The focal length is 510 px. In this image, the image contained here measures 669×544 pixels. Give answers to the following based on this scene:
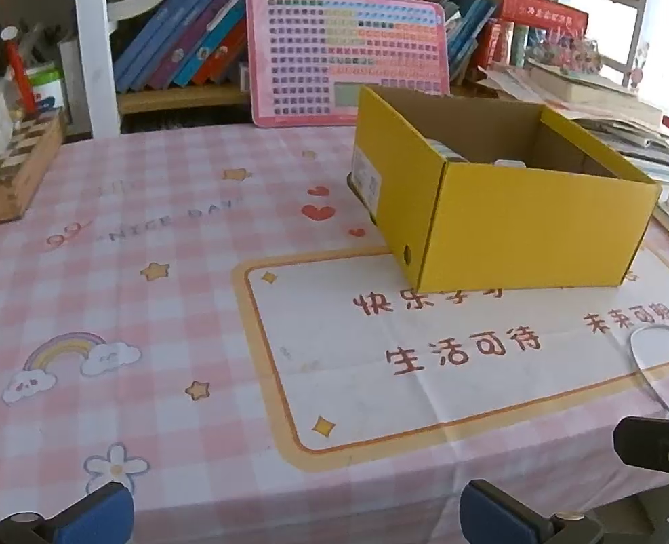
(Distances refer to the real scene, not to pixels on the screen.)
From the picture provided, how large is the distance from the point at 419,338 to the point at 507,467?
0.117 metres

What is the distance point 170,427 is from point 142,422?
0.019 metres

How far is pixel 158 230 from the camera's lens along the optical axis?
0.470 meters

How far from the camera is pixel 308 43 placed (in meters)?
0.710

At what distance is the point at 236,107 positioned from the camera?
0.777 m

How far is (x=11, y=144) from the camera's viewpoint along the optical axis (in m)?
0.544

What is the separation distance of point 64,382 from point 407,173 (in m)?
0.311

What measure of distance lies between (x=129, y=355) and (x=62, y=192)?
0.312 meters

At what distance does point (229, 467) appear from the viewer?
268 mm

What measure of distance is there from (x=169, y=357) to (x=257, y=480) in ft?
0.385

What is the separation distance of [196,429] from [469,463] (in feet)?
0.559

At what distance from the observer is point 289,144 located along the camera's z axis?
2.190ft

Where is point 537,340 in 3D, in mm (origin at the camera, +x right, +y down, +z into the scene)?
(165, 51, 385)

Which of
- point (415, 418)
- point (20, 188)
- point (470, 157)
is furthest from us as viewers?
point (470, 157)

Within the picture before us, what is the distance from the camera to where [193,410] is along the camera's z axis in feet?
0.980

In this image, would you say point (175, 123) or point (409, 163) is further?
point (175, 123)

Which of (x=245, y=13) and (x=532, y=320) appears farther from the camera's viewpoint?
(x=245, y=13)

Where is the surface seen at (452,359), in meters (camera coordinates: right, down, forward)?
(0.086, 0.062, 0.358)

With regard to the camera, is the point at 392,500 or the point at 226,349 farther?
the point at 226,349

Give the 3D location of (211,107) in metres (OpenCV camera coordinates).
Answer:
(-0.192, -0.271, 0.772)

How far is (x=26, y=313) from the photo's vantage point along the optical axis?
0.359 metres

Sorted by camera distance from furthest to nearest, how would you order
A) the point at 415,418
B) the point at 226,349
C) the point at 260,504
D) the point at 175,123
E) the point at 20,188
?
the point at 175,123
the point at 20,188
the point at 226,349
the point at 415,418
the point at 260,504

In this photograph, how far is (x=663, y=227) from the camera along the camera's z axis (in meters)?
0.626
